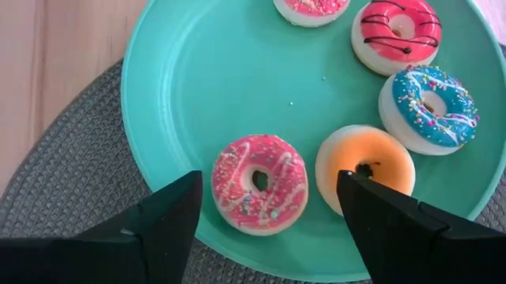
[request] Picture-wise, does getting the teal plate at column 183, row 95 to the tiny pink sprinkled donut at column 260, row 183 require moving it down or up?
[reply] down
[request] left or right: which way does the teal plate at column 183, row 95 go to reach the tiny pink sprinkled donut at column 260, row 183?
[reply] right
